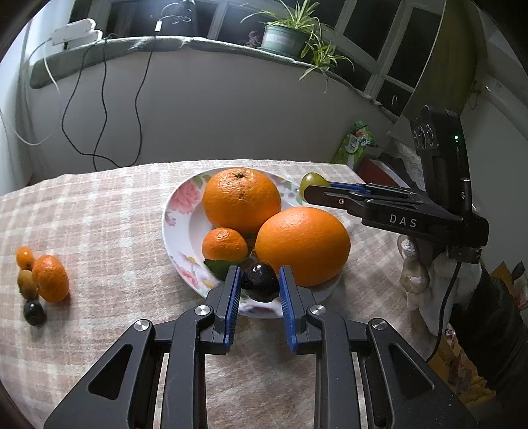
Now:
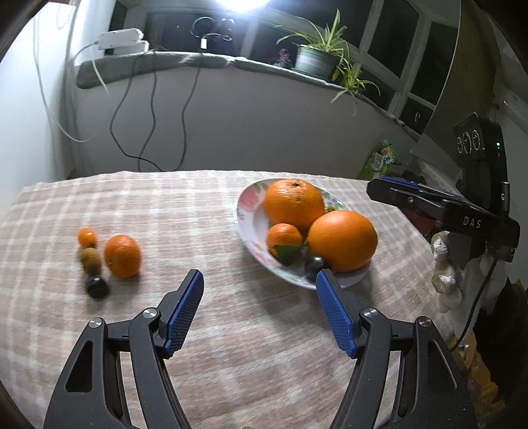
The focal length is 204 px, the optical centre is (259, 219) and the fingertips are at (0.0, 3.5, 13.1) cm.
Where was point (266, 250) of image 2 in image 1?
[203, 264]
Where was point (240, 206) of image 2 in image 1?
[172, 208]
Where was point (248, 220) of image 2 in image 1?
[181, 225]
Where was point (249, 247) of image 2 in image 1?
[174, 262]
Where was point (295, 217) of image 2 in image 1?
[238, 219]
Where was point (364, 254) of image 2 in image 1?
[333, 262]
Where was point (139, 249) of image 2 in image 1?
[64, 269]
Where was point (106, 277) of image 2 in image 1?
[42, 301]
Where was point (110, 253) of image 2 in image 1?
[35, 278]
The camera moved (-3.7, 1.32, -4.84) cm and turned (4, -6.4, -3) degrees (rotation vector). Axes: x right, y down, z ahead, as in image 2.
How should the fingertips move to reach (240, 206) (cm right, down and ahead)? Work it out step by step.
In image 1: (172, 208)
Lens distortion: too large to triangulate
Depth: about 22.8 cm
Right of the camera = (x - centre x) * depth / focal length = (240 - 259) * 22.8 / 204 = -2.1 cm
Down from the camera = (y - centre y) * depth / focal length = (206 - 219) * 22.8 / 204 = -1.5 cm
Offset = (right, down, depth) - fingertips = (-2.1, -1.5, 22.8) - (0.0, 3.5, 13.1) = (-2.1, -5.0, 9.7) cm
Would the fingertips close on that exact spot? no
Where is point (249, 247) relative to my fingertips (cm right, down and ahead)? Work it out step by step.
In image 1: (174, 262)
Lens distortion: too large to triangulate
Depth: about 18.6 cm
Right of the camera = (x - centre x) * depth / focal length = (249 - 259) * 18.6 / 204 = -0.9 cm
Down from the camera = (y - centre y) * depth / focal length = (247 - 219) * 18.6 / 204 = 2.6 cm
Offset = (right, down, depth) - fingertips = (-0.9, 2.6, 18.6) - (0.0, 3.5, 13.1) = (-0.9, -0.9, 5.5) cm
Would the fingertips close on that exact spot? no
